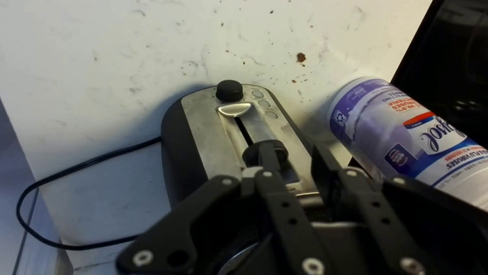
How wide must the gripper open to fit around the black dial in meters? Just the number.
0.028
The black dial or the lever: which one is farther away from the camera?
black dial
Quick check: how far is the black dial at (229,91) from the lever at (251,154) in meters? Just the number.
0.086
